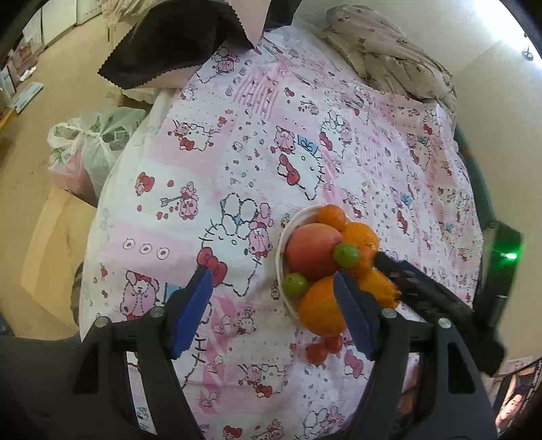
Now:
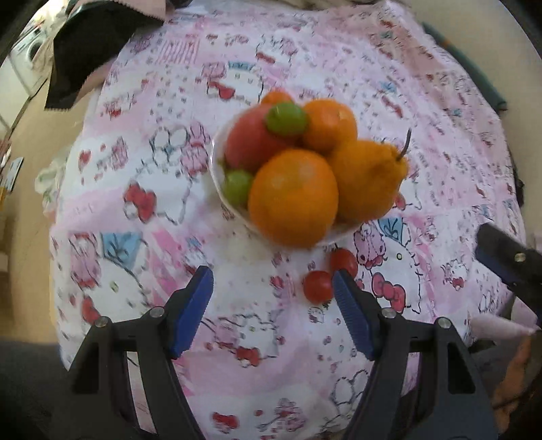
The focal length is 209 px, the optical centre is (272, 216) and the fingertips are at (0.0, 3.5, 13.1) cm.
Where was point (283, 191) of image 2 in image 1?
[332, 310]
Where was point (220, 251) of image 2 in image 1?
[263, 320]
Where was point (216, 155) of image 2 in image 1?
[281, 249]
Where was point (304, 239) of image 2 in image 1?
[326, 333]
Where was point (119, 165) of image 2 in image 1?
[188, 215]
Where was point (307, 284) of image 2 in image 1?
[310, 350]
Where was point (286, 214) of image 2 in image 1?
[328, 325]
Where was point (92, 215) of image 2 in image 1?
[160, 262]
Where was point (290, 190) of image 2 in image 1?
[337, 312]
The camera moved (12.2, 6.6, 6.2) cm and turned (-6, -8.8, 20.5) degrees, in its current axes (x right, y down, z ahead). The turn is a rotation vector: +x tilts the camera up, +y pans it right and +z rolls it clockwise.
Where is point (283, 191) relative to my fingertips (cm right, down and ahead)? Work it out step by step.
In image 1: (332, 310)
Lens distortion: too large to triangulate
Depth by eye ≈ 14.0 cm
Right of the camera = (x − centre x) × depth / focal length = (283 − 272) × 14.0 / 209 = 0.7 cm
Down from the camera = (y − centre y) × depth / focal length = (191 − 216) × 14.0 / 209 = -1.7 cm
From the fingertips = (right, down, depth) − fingertips = (0.7, -1.7, 14.0) − (0.0, 3.5, 13.1) = (0.7, -5.2, 0.9) cm
If I closed now, would that point be between the fingertips? no
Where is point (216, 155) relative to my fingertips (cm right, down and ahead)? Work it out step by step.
In image 1: (281, 249)
Lens distortion: small
Without the rotation = (281, 249) rotated by (6, 8.8, -20.5) degrees = (320, 217)
Parallax in x = 320 − 216 = 104 px
Pixels from centre = 320 − 272 = 48 px
Depth = (focal length × move right − pixels from centre × move ahead) / parallax = (209 × 12.2 − 48 × 6.2) / 104 = (2549.8 − 297.6) / 104 = 2252.2 / 104 = 21.7 cm
Right of the camera ≈ -6.1 cm
Down from the camera ≈ -6.7 cm
From the fingertips = (right, down, depth) − fingertips = (-6.1, -6.7, 21.7) − (0.0, 3.5, 13.1) = (-6.1, -10.2, 8.6) cm
If I closed now, would that point be between the fingertips? no
